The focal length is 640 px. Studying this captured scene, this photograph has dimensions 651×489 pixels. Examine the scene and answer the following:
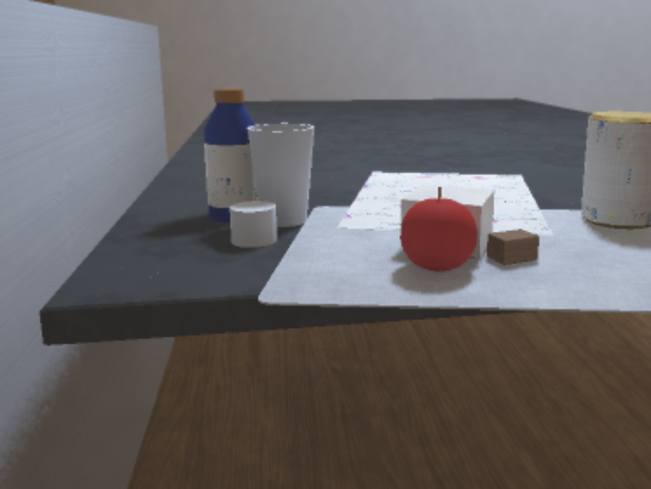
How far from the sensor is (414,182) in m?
0.84

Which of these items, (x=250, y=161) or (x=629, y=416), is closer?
(x=250, y=161)

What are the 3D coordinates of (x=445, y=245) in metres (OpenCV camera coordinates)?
(0.091, 0.001, 0.482)

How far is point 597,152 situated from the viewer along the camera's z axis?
2.001ft

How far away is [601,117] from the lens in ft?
1.97

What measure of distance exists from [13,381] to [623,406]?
1.54 meters

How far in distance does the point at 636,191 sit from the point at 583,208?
5.9 centimetres

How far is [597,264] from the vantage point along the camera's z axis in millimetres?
518

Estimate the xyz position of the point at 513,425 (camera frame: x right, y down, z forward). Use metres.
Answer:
(0.499, 0.477, 1.707)

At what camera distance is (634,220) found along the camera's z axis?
60.7 centimetres

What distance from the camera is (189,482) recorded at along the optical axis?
1553mm

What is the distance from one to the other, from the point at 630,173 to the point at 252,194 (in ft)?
1.24

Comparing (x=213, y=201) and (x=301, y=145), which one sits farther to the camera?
(x=213, y=201)

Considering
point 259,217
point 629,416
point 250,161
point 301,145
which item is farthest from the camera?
point 629,416

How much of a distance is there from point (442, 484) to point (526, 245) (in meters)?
1.12

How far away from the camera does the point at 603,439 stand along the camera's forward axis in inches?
64.18

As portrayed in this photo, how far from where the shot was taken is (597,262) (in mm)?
522
